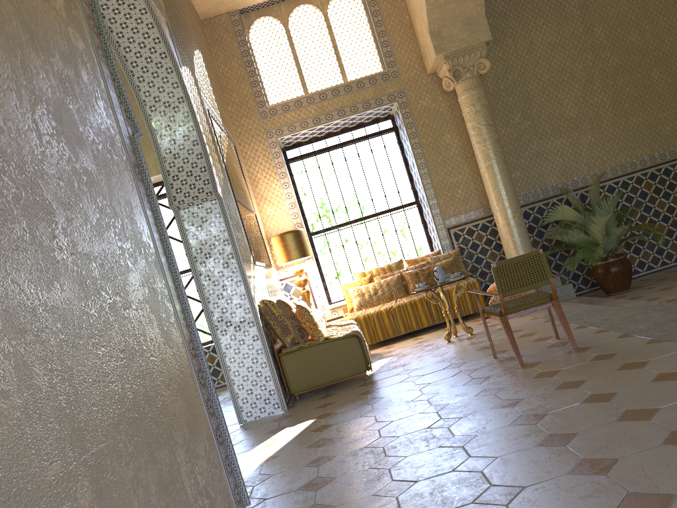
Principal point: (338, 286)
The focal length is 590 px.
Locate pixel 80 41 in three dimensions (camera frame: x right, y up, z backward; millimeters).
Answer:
(-1809, 1723, -4113)

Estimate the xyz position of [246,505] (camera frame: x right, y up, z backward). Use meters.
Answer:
(-0.74, -1.75, -4.68)

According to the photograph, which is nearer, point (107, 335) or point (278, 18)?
point (107, 335)

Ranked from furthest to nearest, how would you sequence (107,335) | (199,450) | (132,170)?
1. (132,170)
2. (199,450)
3. (107,335)

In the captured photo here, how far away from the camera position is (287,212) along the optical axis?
13128 mm

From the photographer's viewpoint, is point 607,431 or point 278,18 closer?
point 607,431

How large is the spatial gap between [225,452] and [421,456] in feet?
5.07

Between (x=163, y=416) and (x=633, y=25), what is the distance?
13915 millimetres

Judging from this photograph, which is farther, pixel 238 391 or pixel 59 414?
pixel 238 391

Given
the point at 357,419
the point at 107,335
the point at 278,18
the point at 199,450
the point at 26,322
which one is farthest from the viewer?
the point at 278,18

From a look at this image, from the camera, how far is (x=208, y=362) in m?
13.2

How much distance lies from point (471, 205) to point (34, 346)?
462 inches

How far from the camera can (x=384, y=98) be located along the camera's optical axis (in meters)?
13.1

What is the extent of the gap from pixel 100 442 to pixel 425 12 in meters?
11.4

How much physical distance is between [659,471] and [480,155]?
991 cm

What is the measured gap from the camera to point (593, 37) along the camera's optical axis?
13.1 meters

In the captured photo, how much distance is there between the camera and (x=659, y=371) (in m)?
4.96

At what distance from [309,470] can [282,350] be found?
3516 mm

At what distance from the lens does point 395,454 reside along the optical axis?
4.89 meters

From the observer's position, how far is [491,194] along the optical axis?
1234cm

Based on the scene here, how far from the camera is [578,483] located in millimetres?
3397

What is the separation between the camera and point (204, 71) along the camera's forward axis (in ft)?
35.5

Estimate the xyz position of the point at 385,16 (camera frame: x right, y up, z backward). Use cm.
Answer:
(106, 604, -1307)
